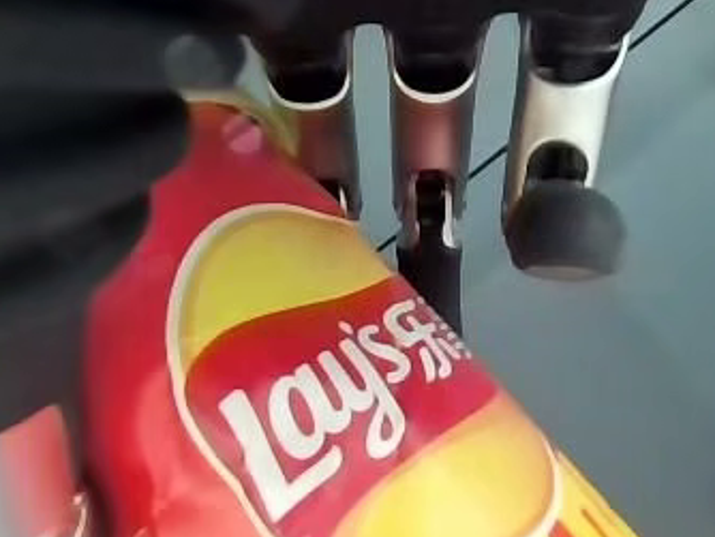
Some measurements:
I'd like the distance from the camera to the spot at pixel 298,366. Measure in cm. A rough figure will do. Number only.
8
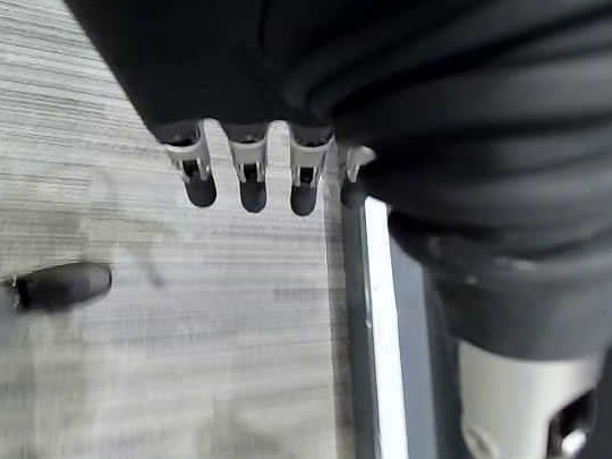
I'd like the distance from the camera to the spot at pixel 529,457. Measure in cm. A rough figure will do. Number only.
7
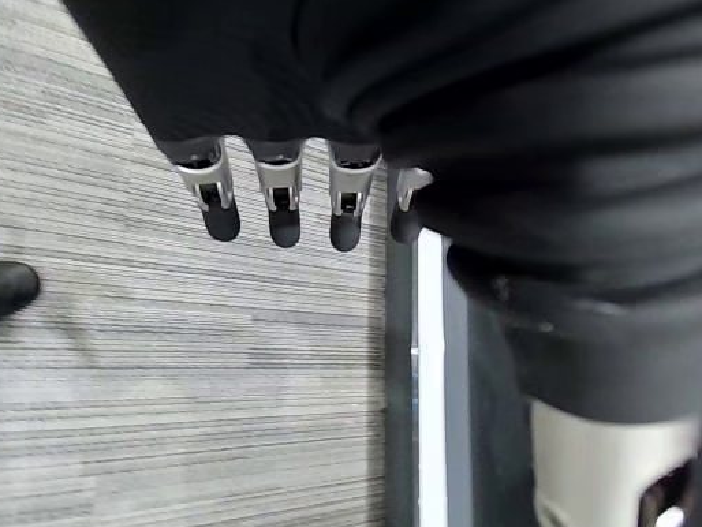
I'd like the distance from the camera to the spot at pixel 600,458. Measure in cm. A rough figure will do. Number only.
7
